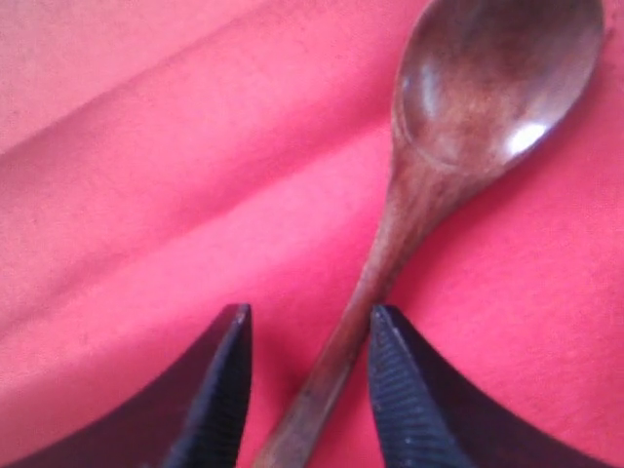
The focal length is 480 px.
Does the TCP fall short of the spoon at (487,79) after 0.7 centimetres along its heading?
yes
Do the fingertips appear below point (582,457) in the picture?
no
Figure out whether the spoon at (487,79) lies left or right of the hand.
right
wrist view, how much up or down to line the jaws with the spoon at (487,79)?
up by 6.1 centimetres
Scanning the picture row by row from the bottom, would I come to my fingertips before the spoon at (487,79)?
yes
